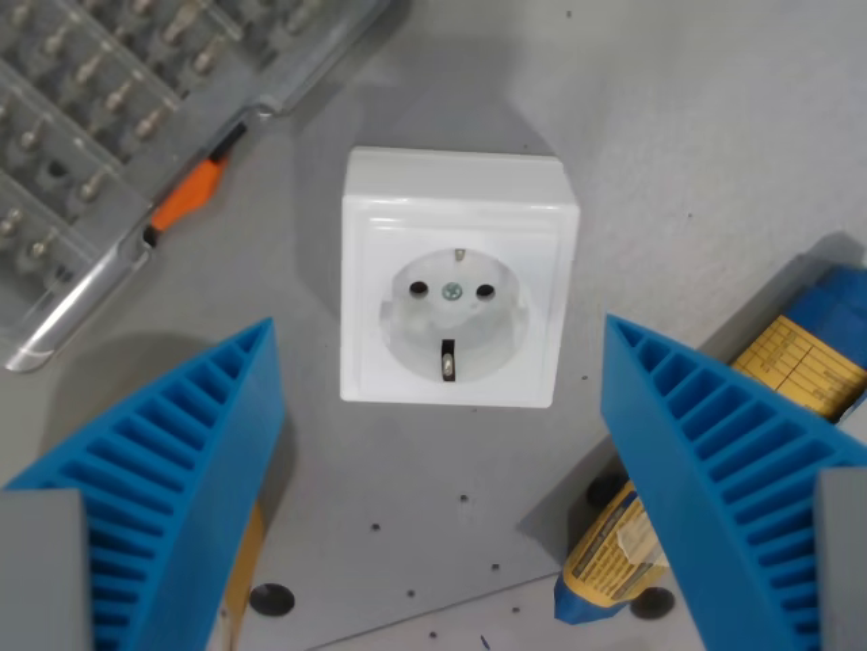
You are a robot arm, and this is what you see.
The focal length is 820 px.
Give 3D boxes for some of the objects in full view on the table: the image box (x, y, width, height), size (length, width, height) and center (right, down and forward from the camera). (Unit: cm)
- white power socket: [341, 148, 239, 259], [6.0, 6.0, 5.0], [0.5, -1.6, 23.9] cm
- yellow object: [564, 480, 103, 128], [4.0, 2.6, 3.3], [6.6, 7.5, 29.6] cm

